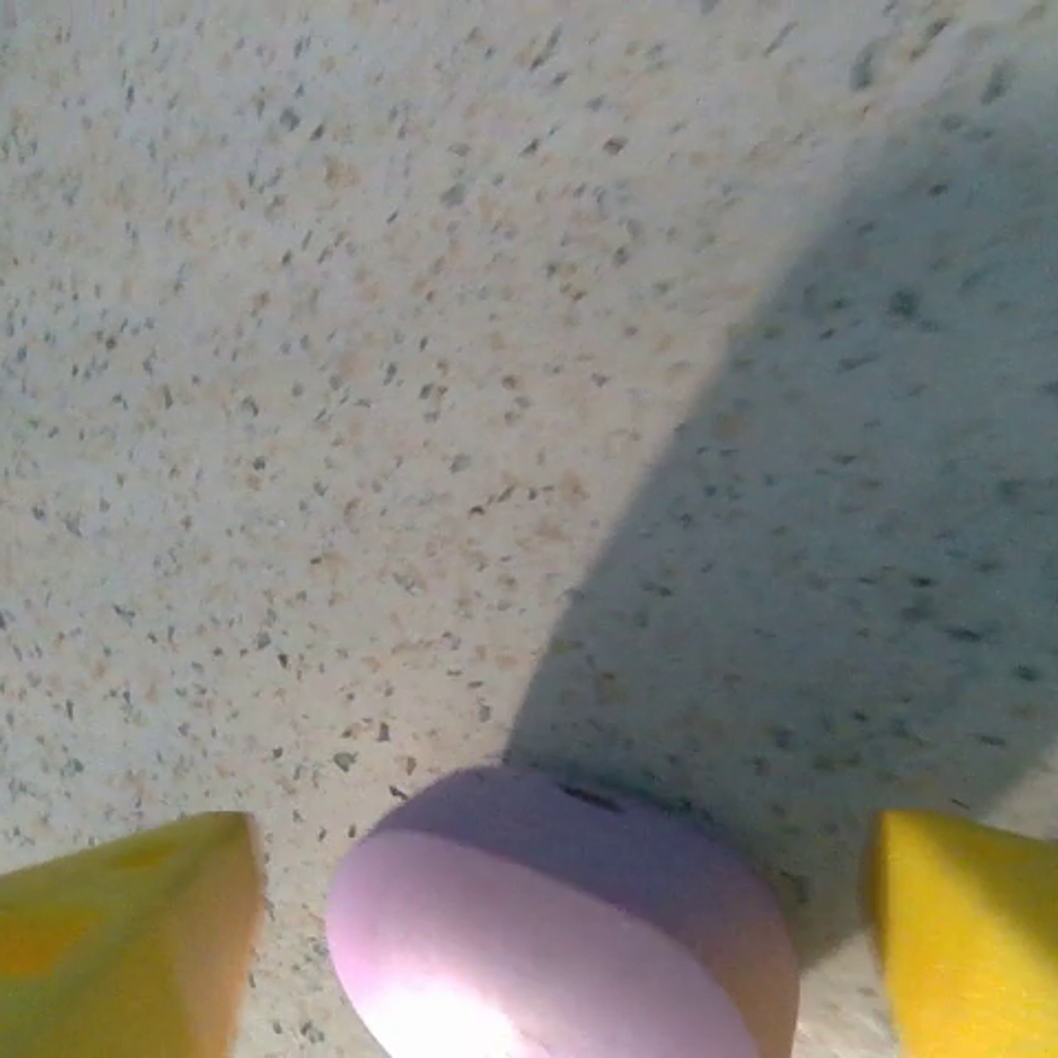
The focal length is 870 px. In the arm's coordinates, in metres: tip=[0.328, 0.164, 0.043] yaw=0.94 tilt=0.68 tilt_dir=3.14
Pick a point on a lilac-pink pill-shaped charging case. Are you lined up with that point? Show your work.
Lilac-pink pill-shaped charging case: pixel (558, 926)
Spot straight below the gripper: (573, 851)
Offset right in the picture: about 0.000 m
Offset up in the picture: about -0.007 m
Picture right, in the arm's axes = (cos(yaw), sin(yaw)) = (cos(0.94), sin(0.94)) = (0.590, 0.808)
Picture up, in the arm's axes = (-sin(yaw), cos(yaw)) = (-0.808, 0.590)
Move = offset right * picture right + offset up * picture up = 0.000 * (0.590, 0.808) + (-0.007) * (-0.808, 0.590) = (0.006, -0.004) m
Goal = tip + move = (0.328, 0.164) + (0.006, -0.004) = (0.334, 0.160) m
Distance to move = sqrt(0.006^2 + (-0.004)^2) = 0.007 m
Lined up (within 0.02 m)? 0.007 < 0.02, so yes
